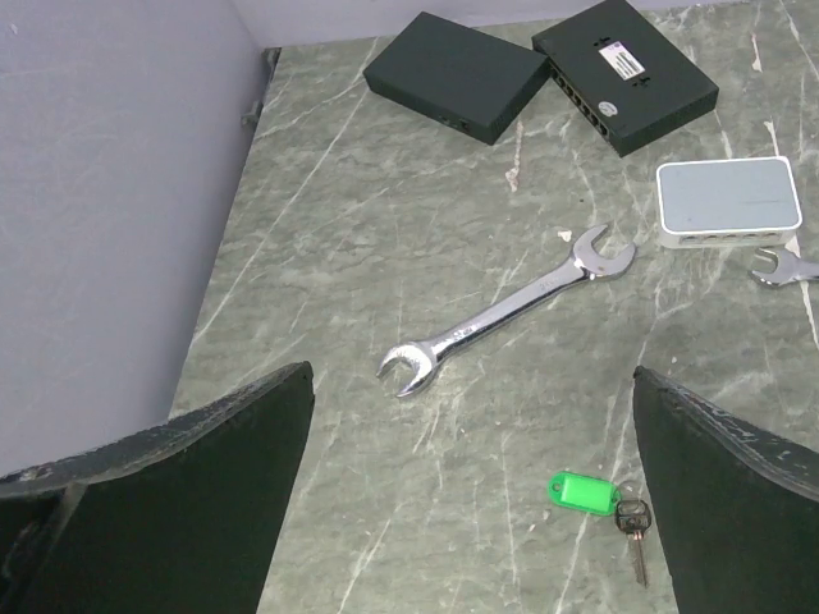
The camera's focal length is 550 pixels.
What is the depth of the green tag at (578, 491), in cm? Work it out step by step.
Actual span: about 4.6 cm
Endpoints: (549, 484), (616, 501)
Span in pixels = sqrt((616 - 549)^2 + (501 - 484)^2) = 69 px
Depth = focal length * actual span / span in pixels = 550 * 4.6 / 69 = 36.7 cm
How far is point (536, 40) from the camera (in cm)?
53.2
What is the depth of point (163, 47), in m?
0.495
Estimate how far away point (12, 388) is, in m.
0.352
